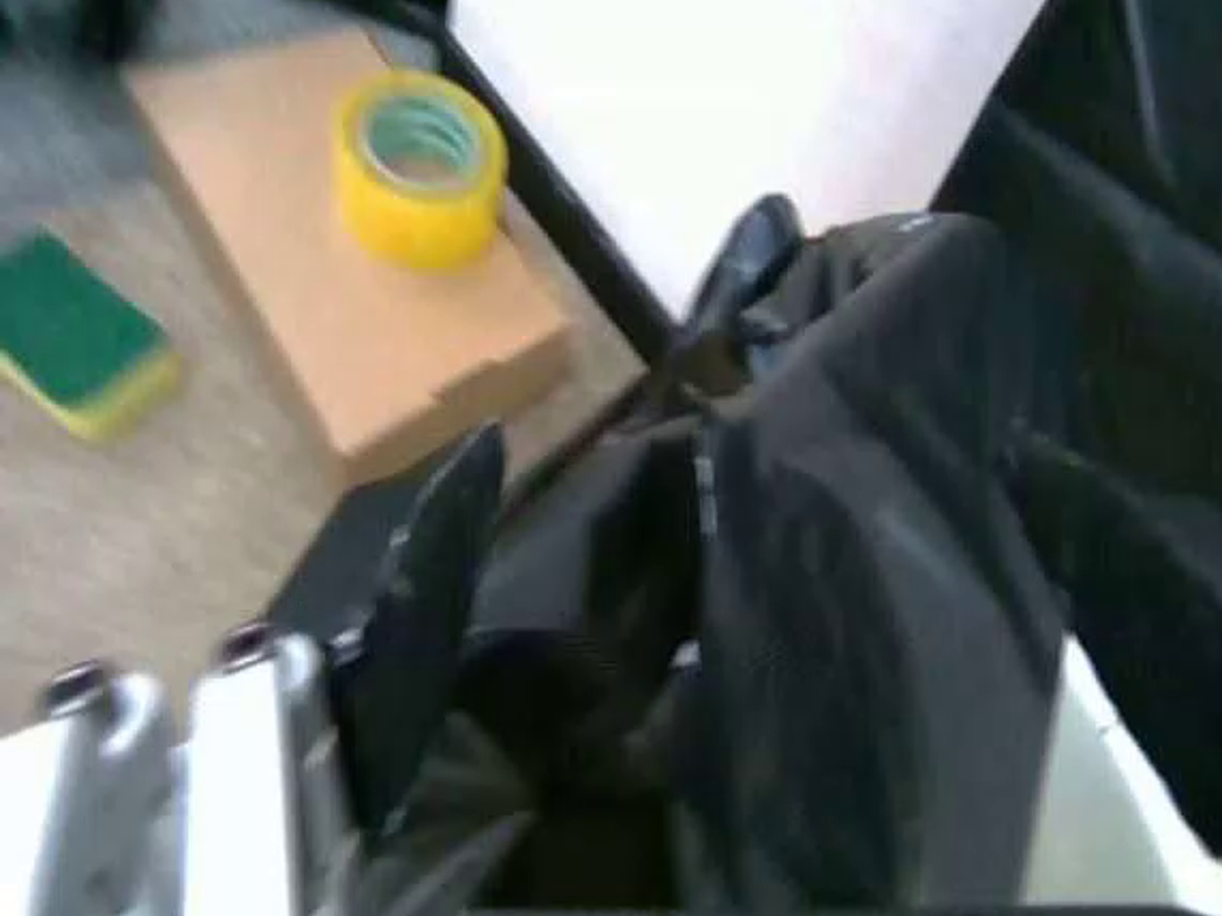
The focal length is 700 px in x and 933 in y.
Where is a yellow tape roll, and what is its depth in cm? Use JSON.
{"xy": [435, 133], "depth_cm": 53.9}
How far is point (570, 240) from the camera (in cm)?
62.2
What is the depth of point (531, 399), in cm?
54.8
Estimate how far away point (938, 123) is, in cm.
38.7
